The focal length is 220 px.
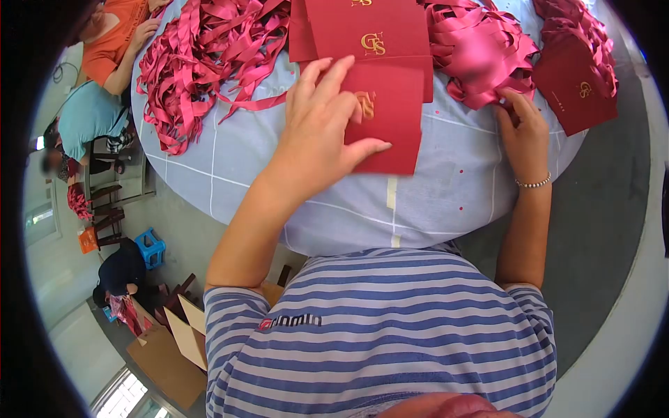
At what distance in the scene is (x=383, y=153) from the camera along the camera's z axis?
240 mm

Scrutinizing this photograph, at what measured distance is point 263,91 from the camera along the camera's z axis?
0.875 feet

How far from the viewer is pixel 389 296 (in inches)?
7.97

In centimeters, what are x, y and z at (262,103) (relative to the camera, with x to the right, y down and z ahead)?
(-13.1, -15.5, 26.5)

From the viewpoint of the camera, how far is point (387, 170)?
0.258 metres

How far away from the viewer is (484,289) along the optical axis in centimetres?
18.9

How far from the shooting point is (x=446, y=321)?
16.5 cm

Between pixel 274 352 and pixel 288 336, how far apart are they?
0.021 meters

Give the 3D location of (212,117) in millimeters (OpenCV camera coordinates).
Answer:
(-240, -156, 282)

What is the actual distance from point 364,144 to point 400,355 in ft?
0.668

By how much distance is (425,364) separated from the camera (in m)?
0.128

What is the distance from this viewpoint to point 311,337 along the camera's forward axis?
0.166m

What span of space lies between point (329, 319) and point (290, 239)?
16.0cm

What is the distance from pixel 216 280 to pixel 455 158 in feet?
1.189

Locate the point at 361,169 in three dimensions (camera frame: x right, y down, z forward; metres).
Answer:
(0.010, -0.046, 0.246)

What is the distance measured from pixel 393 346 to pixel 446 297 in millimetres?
76

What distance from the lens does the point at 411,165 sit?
0.849 feet
